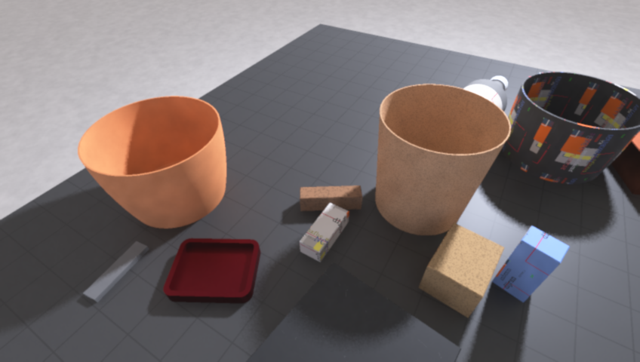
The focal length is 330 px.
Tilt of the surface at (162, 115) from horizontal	86°
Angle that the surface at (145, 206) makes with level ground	82°
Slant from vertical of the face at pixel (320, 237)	90°
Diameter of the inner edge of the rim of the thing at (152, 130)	6 in
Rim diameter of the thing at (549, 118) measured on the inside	5 in
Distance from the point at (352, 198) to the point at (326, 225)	2 in
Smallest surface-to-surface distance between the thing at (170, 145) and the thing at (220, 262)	1 in
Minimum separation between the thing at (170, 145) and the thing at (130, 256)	1 in
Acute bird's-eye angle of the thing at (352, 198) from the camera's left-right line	2°
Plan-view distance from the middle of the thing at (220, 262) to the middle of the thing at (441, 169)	10 in
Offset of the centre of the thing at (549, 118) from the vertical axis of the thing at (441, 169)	9 in
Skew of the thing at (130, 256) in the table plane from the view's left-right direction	65°
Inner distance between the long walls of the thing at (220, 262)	2 in
